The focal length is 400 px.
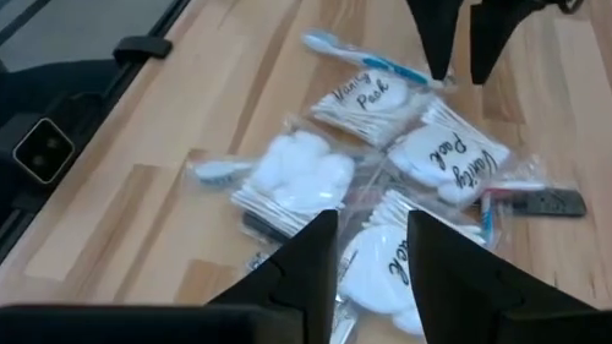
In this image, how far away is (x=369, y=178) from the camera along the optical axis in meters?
0.304

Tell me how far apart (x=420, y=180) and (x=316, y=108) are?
0.125 metres

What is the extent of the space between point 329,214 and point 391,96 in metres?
0.271

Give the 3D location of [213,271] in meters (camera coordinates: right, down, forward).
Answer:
(-0.068, 0.073, 0.303)

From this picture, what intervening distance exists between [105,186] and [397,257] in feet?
0.829

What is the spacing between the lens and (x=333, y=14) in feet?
1.565

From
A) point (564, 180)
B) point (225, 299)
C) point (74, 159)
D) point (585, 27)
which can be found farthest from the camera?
point (585, 27)

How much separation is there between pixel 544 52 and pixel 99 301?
0.486 meters

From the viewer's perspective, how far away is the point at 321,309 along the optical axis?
0.251 feet

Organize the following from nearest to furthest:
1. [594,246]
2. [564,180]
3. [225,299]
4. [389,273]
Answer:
1. [225,299]
2. [389,273]
3. [594,246]
4. [564,180]

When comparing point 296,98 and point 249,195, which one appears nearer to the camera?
point 249,195

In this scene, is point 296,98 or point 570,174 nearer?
point 570,174

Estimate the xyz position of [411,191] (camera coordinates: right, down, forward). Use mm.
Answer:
(79, 14, 290)

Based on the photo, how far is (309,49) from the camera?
1.451 feet

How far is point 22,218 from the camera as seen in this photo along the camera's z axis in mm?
339

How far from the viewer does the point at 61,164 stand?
0.354 metres

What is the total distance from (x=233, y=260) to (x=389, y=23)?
12.83 inches

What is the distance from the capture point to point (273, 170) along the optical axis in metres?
0.309

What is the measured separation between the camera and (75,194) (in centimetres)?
35.1

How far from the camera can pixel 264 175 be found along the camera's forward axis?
0.310 m

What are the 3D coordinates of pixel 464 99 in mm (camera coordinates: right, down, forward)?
(159, -72, 385)

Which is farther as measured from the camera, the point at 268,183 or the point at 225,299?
the point at 268,183

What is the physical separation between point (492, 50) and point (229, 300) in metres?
0.318
